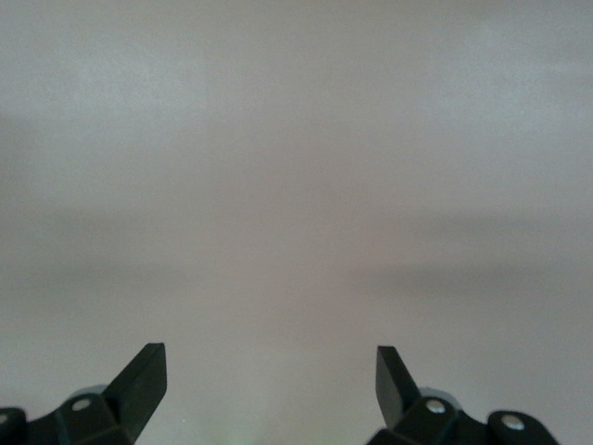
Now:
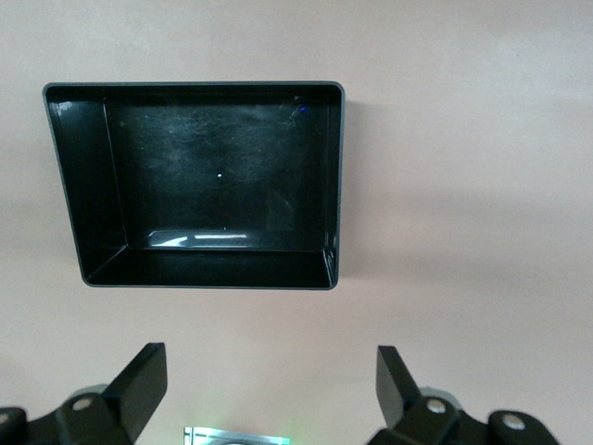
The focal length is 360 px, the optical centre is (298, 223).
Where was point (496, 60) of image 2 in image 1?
[482, 43]
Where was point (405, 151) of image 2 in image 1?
[405, 141]
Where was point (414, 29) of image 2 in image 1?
[398, 23]
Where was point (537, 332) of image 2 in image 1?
[567, 313]
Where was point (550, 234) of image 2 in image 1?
[564, 208]
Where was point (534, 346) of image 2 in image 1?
[566, 328]
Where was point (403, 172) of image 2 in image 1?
[406, 162]
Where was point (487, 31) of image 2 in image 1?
[469, 17]
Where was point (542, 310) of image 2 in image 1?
[568, 289]
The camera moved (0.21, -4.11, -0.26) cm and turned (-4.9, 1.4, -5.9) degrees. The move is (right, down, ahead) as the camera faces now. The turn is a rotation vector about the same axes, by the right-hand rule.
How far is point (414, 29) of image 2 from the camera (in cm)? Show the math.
Same point in image 1: (398, 23)
Lens distortion: small
Without the rotation = (398, 23) rotated by (4.9, -1.4, 5.9) degrees = (416, -6)
Disparity in y = -6 - 29 = -35 px
Pixels from centre = -6 - 223 = -229 px
Depth = (focal length * move down - pixels from centre * move ahead) / disparity = (360 * (-4.11) - (-229) * (-0.26)) / (-35) = (-1479.6 - 59.54) / (-35) = -1539.14 / (-35) = 44.0 cm
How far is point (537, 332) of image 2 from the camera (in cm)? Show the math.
Same point in image 1: (567, 313)
Lens distortion: small
Without the rotation = (567, 313) rotated by (4.9, -1.4, 5.9) degrees = (540, 305)
Disparity in y = 305 - 332 = -27 px
Pixels from centre = 305 - 223 = 82 px
Depth = (focal length * move down - pixels from centre * move ahead) / disparity = (360 * (-4.11) - 82 * (-0.26)) / (-27) = (-1479.6 - (-21.32)) / (-27) = -1458.28 / (-27) = 54.0 cm
